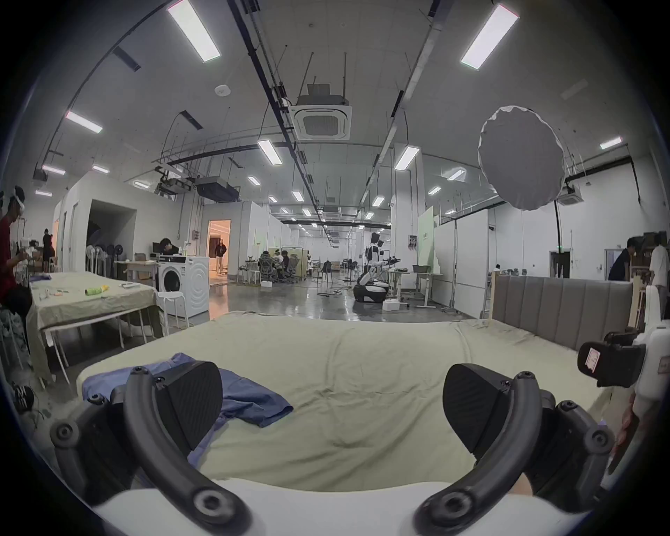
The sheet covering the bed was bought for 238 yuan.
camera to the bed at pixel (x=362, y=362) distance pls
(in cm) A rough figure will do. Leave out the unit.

69

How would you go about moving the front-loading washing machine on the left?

Get a second person to help and keep it upright, since it is heavy.

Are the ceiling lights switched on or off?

Switched on

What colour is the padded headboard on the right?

The padded headboard is grey.

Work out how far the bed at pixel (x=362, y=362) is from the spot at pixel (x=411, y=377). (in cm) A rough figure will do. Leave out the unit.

20

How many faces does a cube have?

A cube has six faces.

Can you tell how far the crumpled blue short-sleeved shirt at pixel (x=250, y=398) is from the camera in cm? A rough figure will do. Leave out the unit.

40

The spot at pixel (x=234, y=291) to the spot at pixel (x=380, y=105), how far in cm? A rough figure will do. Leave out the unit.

656

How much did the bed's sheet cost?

The sheet cost 238 yuan.

